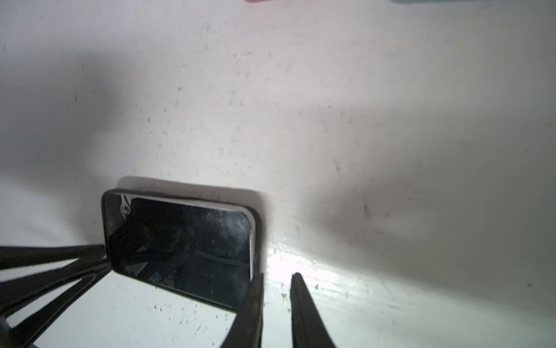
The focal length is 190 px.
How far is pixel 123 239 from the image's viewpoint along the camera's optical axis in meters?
0.171

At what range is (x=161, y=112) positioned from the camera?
165mm

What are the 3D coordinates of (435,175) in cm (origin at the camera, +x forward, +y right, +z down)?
(10.9, 8.8, 0.2)

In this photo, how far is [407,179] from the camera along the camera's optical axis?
0.113 meters

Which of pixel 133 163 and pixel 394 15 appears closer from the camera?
pixel 394 15

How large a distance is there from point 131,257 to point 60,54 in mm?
216

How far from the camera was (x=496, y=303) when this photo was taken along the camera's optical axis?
0.102 metres

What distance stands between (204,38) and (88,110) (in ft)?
0.475

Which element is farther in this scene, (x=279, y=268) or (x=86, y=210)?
(x=86, y=210)

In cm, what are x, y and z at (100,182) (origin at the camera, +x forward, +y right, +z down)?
(19.2, -17.4, 1.1)

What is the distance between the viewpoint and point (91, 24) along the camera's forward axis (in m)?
0.190

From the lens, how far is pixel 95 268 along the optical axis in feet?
0.527

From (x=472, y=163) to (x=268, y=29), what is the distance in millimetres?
144

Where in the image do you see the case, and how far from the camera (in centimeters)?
[258, 238], 14.3 centimeters

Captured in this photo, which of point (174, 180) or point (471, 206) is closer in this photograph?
point (471, 206)

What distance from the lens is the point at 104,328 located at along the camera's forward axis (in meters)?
0.198

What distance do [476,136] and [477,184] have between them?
0.077 ft

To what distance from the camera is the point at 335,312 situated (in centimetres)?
12.8
